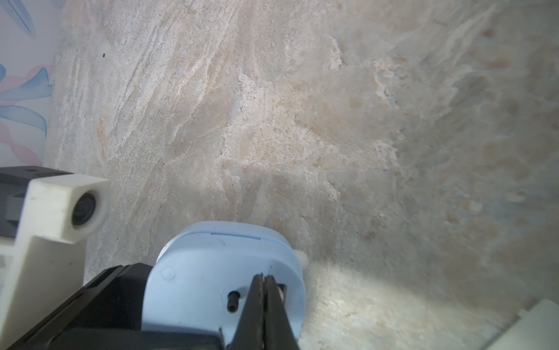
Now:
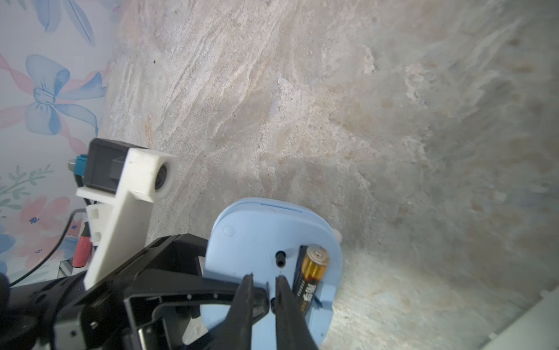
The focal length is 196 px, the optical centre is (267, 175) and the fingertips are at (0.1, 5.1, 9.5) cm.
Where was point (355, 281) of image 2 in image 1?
[327, 302]
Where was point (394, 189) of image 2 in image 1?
[366, 199]
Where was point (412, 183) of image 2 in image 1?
[384, 193]
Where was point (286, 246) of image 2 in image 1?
[240, 284]
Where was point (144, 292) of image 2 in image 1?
out of view
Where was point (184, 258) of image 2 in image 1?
[131, 297]
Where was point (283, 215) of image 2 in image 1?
[234, 249]
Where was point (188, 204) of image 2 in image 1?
[148, 219]
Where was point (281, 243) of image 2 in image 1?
[233, 282]
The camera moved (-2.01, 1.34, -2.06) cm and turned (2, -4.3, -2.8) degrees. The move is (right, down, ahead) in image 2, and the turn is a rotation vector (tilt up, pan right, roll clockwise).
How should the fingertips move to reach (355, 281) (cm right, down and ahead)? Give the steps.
Match in image 1: (327, 302)
Lens distortion: small
Without the rotation = (327, 302) rotated by (-2, 4.3, 2.8) degrees = (338, 319)
Shift in y = 319 − 281 = 38 px
Pixels from centre = 319 − 175 = 144 px
Depth = (focal length × move down − pixels from centre × move ahead) / shift = (196 × 1.34 − 144 × (-2.06)) / 38 = (262.64 − (-296.64)) / 38 = 559.28 / 38 = 14.7 cm
Right of the camera ≈ 6.6 cm
Down from the camera ≈ 7.4 cm
Offset = (right, down, depth) − fingertips = (6.6, 7.4, 14.7) − (0.1, 5.1, 9.5) = (6.5, 2.3, 5.2) cm
Between the fingers? no
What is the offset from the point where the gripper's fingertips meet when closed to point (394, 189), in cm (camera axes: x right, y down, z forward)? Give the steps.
Match in image 1: (366, 199)
Lens distortion: small
Without the rotation = (366, 199) rotated by (-2, 4.3, 2.8) degrees = (384, 213)
Shift in y = 213 − 189 = 24 px
Pixels from centre = 213 − 175 = 38 px
Depth = (focal length × move down − pixels from centre × move ahead) / shift = (196 × 1.34 − 38 × (-2.06)) / 24 = (262.64 − (-78.28)) / 24 = 340.92 / 24 = 14.2 cm
Right of the camera ≈ 9.3 cm
Down from the camera ≈ 0.9 cm
Offset = (right, down, depth) − fingertips = (9.3, 0.9, 14.2) − (0.1, 5.1, 9.5) = (9.2, -4.2, 4.7) cm
Between the fingers? no
